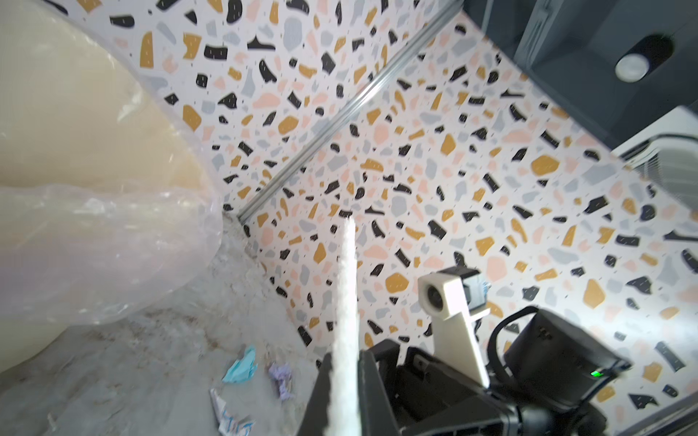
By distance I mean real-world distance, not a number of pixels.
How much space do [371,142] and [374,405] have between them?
78.8cm

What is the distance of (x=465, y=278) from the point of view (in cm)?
19.9

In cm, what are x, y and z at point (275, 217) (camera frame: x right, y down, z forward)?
(-24.0, -4.2, 85.7)

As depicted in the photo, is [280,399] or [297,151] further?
[297,151]

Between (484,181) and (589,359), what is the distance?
0.588m

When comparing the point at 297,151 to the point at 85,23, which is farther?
the point at 297,151

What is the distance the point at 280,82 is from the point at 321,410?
0.672 meters

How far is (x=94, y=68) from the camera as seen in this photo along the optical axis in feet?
0.801

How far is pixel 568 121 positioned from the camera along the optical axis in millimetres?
647

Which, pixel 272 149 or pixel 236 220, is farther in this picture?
pixel 236 220

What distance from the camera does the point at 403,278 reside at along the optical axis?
2.353 feet

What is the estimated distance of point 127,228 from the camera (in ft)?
0.494

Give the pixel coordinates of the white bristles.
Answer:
[346, 321]

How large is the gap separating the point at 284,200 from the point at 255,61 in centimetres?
40.7

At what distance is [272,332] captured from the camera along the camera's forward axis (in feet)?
1.997

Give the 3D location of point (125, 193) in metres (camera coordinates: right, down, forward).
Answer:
(-0.137, -0.022, 0.153)

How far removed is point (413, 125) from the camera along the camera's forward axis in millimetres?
756

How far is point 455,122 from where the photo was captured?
2.374 feet
